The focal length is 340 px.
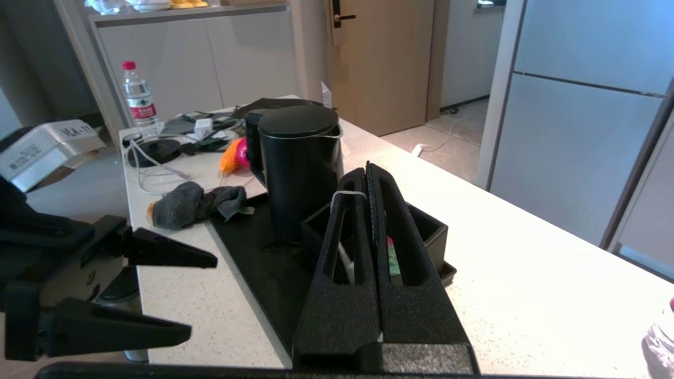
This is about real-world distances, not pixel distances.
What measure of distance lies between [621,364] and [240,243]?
0.51 m

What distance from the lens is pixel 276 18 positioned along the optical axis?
2.00m

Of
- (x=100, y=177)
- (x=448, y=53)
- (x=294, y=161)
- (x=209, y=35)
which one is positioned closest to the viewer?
(x=294, y=161)

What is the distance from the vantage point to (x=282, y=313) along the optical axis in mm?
426

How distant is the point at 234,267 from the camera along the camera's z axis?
1.682 feet

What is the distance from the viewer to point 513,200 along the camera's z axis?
5.644ft

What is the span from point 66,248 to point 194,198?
0.40 meters

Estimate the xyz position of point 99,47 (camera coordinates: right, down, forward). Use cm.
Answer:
(-121.9, -74.3, 171.9)

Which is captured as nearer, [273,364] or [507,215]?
[273,364]

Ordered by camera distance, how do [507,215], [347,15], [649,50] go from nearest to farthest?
[507,215] < [649,50] < [347,15]

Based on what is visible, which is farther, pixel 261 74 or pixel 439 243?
pixel 261 74

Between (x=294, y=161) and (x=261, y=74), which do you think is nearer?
(x=294, y=161)

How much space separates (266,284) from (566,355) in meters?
0.36

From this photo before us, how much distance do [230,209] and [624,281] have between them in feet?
1.97

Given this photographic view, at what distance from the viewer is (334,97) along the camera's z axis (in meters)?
2.66

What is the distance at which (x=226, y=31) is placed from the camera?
190.2 cm

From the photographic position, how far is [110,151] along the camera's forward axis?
10.022 feet

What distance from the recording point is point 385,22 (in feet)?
8.37

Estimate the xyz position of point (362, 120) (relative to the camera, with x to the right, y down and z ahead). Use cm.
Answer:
(20.7, -60.4, 284.4)

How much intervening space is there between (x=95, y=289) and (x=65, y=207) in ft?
8.95

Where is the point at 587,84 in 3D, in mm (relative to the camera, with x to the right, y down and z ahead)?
(972, -418, 1293)

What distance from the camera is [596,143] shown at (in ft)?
4.30

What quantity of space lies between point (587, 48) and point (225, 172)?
139.8 cm
